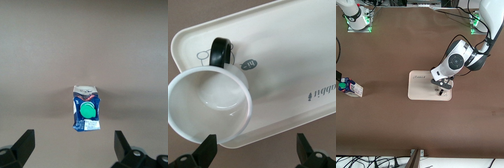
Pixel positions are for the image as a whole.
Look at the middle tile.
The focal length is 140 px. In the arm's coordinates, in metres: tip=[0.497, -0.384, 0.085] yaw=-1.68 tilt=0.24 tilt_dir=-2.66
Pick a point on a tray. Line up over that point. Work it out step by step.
Tray: pixel (303, 52)
Where the gripper would land: (253, 105)
Gap right in the picture ≈ 0.091 m
Gap up in the picture ≈ 0.094 m
Picture right, in the arm's axes = (cos(yaw), sin(yaw)) = (cos(-1.68), sin(-1.68)) = (-0.109, -0.994)
Picture up, in the arm's axes = (-sin(yaw), cos(yaw)) = (0.994, -0.109)
Move = gap right × picture right + gap up × picture up = 0.091 × (-0.109, -0.994) + 0.094 × (0.994, -0.109) = (0.084, -0.101) m
New position = tip + move = (0.497, -0.384) + (0.084, -0.101) = (0.581, -0.485) m
Distance to move = √(0.084² + (-0.101)²) = 0.131 m
Lined up before moving (within 0.02 m)? 0.131 ≥ 0.02, so no
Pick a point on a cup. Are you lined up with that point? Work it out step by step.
Cup: pixel (207, 105)
Where the gripper would land: (253, 105)
Gap right in the picture ≈ -0.079 m
Gap up in the picture ≈ 0.009 m
Picture right, in the arm's axes = (cos(yaw), sin(yaw)) = (cos(-1.68), sin(-1.68)) = (-0.109, -0.994)
Picture up, in the arm's axes = (-sin(yaw), cos(yaw)) = (0.994, -0.109)
Move = gap right × picture right + gap up × picture up = -0.079 × (-0.109, -0.994) + 0.009 × (0.994, -0.109) = (0.018, 0.078) m
New position = tip + move = (0.497, -0.384) + (0.018, 0.078) = (0.515, -0.306) m
Distance to move = √(0.018² + 0.078²) = 0.080 m
Lined up (within 0.02 m)? 0.080 ≥ 0.02, so no
